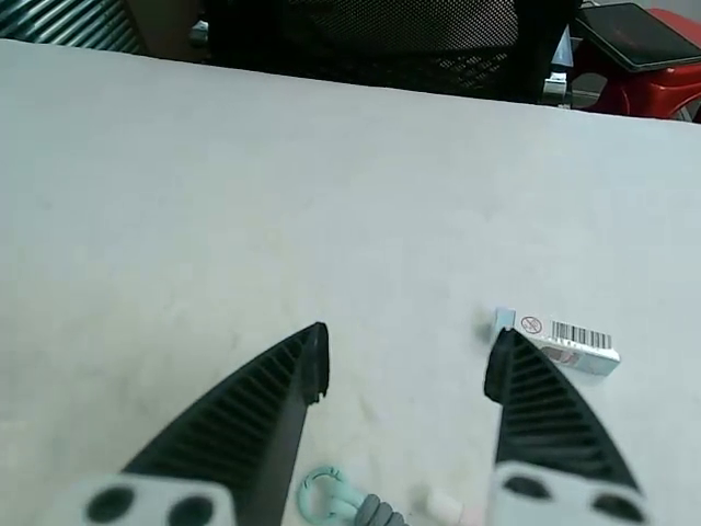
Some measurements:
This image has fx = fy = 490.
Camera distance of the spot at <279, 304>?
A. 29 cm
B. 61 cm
A
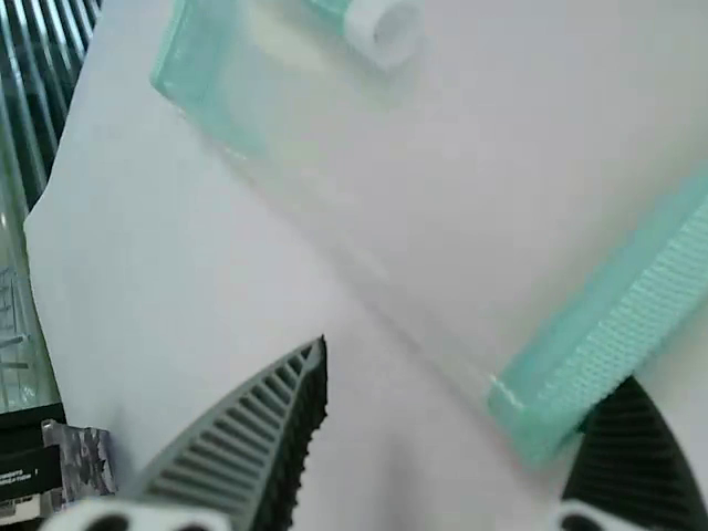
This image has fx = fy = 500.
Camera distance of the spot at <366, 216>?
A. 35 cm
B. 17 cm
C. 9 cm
B
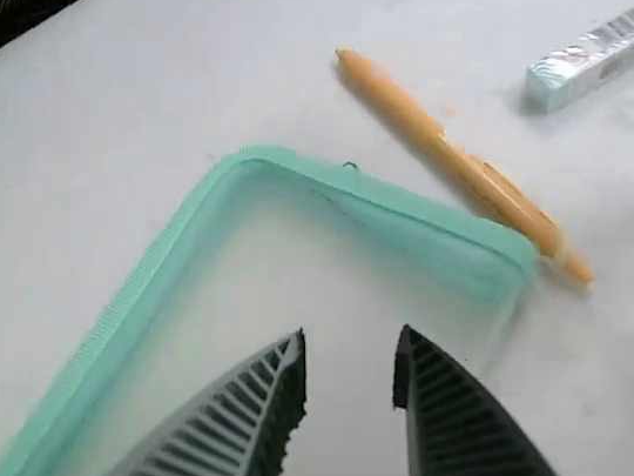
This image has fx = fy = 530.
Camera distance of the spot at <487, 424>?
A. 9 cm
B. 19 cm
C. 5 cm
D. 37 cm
A
